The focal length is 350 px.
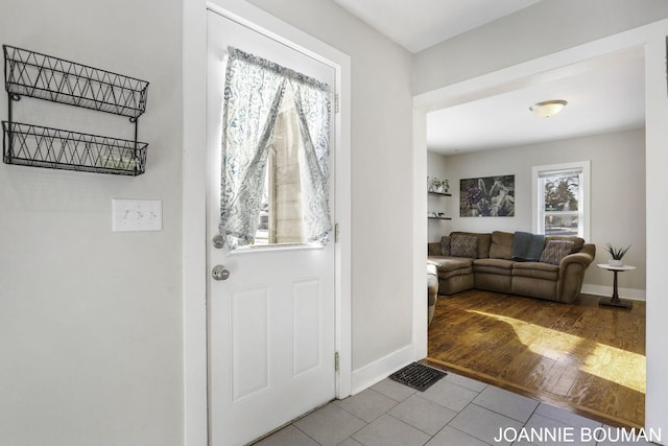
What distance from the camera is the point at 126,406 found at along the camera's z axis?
1331 millimetres

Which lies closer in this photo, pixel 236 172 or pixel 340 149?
pixel 236 172

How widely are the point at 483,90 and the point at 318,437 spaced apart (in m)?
2.37

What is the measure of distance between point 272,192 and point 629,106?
14.7 ft

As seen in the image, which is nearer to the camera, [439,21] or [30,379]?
[30,379]

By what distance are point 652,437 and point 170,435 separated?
2308 mm

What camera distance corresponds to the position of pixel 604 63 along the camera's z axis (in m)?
1.97

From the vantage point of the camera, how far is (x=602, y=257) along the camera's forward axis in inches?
209

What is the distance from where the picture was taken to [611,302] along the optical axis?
464 centimetres

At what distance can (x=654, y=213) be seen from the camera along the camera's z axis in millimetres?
1749

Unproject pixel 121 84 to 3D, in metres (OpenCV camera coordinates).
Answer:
(-0.80, -0.52, 1.30)

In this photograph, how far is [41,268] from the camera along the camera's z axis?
1153mm

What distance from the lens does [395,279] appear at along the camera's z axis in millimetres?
2590

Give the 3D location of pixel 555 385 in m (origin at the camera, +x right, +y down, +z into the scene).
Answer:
(1.51, 1.11, 2.36)

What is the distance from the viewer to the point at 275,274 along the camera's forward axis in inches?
72.6

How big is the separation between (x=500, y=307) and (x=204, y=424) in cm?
411

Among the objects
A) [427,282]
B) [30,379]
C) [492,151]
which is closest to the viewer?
[30,379]

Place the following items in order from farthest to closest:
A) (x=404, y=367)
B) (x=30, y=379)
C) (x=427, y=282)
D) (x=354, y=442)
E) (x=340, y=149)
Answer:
(x=427, y=282) > (x=404, y=367) > (x=340, y=149) > (x=354, y=442) > (x=30, y=379)

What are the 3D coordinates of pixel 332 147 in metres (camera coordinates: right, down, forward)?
(-0.01, -0.46, 2.11)

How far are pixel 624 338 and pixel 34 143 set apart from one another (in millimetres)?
4535

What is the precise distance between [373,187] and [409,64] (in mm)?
1102

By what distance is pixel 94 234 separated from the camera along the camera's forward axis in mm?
1256

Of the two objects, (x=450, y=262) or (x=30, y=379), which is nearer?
(x=30, y=379)
